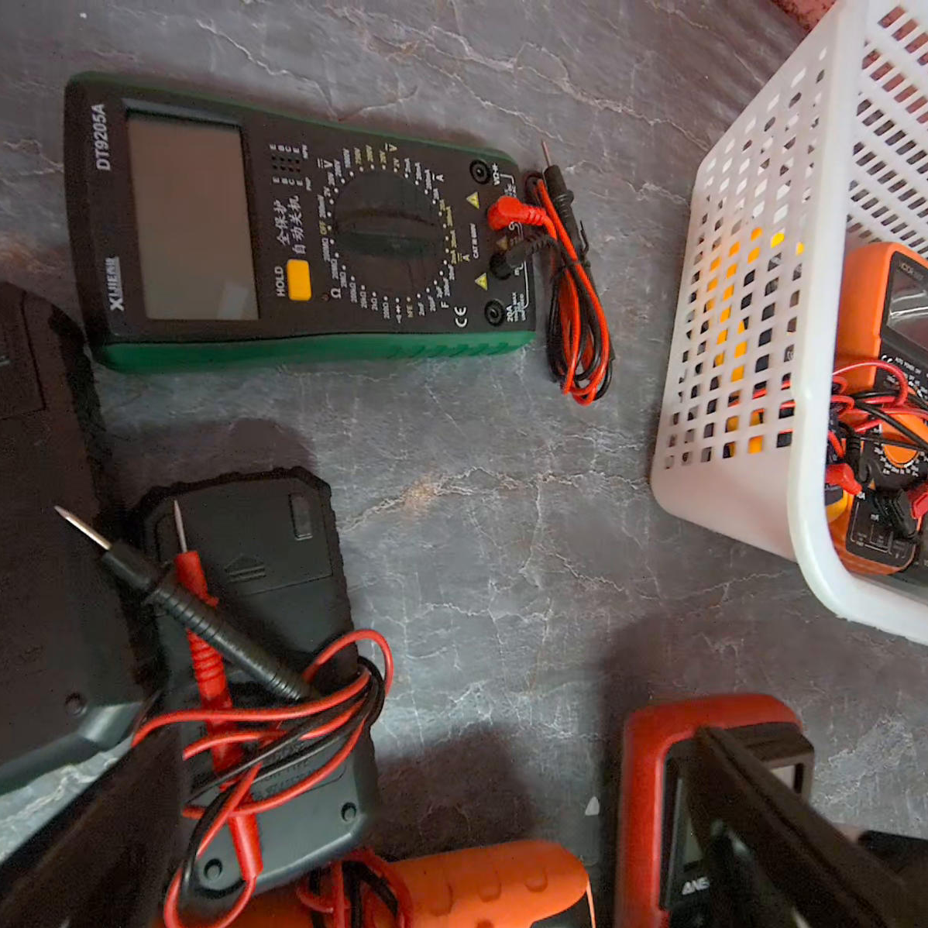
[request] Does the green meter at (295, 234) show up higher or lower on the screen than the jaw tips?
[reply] The green meter at (295, 234) is higher in the frame.
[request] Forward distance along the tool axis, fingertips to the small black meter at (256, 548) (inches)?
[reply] The small black meter at (256, 548): 3.0in.
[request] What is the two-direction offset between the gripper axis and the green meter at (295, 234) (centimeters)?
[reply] To center the green meter at (295, 234) on the tool axis, the gripper moves 4.8cm to the left and 7.2cm up.
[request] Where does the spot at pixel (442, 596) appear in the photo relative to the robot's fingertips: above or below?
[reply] In the photo, the spot at pixel (442, 596) is above the robot's fingertips.
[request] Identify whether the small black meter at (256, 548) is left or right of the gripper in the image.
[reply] From what I can see, left.
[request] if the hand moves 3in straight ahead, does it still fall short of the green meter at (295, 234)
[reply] yep
